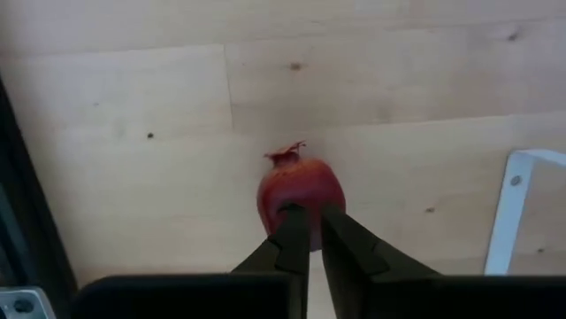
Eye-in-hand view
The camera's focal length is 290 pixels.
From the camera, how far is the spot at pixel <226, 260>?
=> Somewhere near 184 mm.
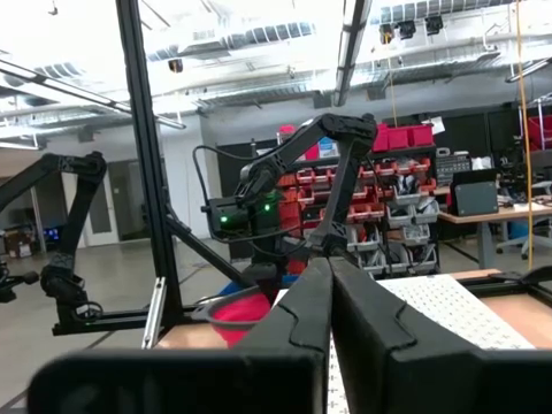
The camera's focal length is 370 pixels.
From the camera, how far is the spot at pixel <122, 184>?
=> Somewhere near 5374 mm.
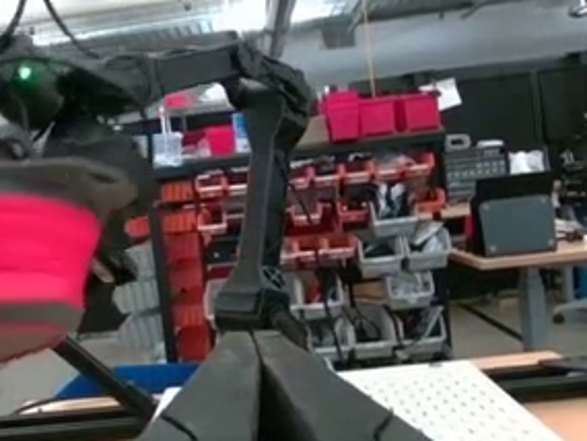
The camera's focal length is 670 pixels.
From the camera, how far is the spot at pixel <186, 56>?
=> Somewhere near 690 mm.
